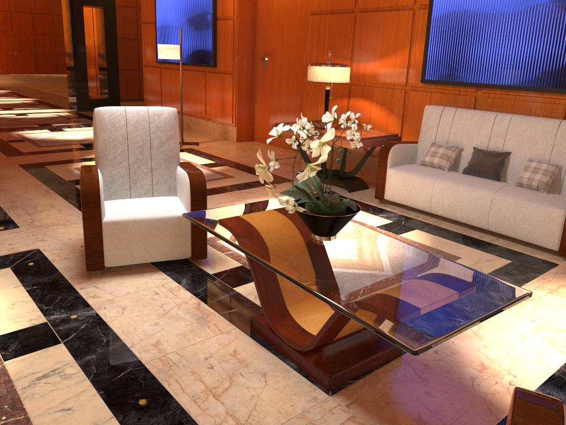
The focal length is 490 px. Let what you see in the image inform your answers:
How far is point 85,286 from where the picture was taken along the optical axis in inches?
112

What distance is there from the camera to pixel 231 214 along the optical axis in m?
2.66

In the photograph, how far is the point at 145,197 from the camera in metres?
3.32

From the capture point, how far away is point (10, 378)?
202cm

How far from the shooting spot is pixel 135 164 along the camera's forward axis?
3.27m

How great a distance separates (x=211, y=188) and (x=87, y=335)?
9.06 ft

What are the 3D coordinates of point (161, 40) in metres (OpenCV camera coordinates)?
(-2.22, -2.79, 8.96)

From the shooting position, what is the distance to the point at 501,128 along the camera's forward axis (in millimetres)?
4170

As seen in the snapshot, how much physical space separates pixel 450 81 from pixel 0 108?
1002cm

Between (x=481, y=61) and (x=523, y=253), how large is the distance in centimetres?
184

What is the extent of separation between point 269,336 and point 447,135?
2973mm

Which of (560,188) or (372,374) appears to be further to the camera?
(560,188)

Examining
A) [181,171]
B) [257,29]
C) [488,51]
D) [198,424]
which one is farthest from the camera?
[257,29]

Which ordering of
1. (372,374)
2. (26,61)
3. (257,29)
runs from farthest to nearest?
(26,61)
(257,29)
(372,374)

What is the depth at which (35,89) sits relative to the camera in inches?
635

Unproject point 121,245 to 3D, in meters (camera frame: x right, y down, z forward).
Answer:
(-0.97, 0.32, 2.96)

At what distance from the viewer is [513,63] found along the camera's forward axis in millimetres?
4234

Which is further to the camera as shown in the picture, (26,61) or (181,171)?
(26,61)

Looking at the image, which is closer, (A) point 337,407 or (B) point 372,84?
(A) point 337,407

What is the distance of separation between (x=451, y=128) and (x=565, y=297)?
1.99 m

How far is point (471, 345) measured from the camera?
7.89 ft

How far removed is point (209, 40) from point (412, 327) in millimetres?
6990

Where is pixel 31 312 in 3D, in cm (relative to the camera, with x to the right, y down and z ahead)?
(-130, 62, 254)
